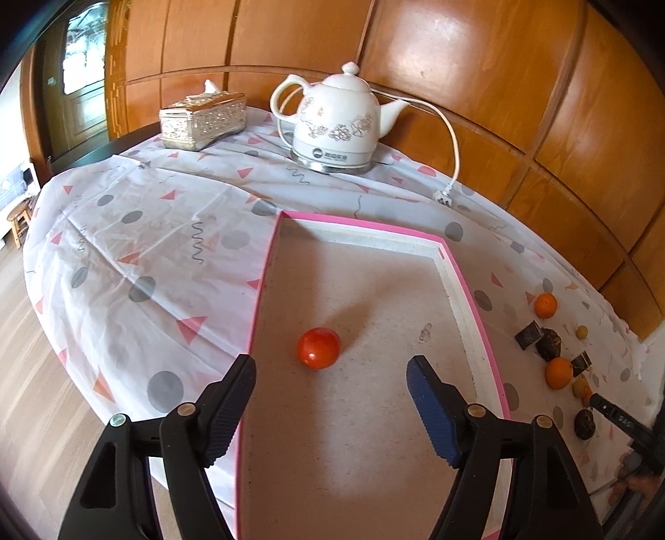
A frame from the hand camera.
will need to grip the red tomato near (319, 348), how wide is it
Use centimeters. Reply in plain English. For the red tomato near (319, 348), the width is 2.9 centimeters.
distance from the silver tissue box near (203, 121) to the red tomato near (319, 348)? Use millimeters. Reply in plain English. The red tomato near (319, 348) lies at a distance from the silver tissue box near (203, 121) of about 474 millimeters.
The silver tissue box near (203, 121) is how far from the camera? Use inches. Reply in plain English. From where the picture was taken, the silver tissue box near (203, 121) is about 14.3 inches away.
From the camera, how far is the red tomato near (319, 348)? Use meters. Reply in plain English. The red tomato near (319, 348) appears at a camera distance of 0.164 meters.
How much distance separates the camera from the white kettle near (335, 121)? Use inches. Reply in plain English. The white kettle near (335, 121) appears at a camera distance of 12.9 inches.
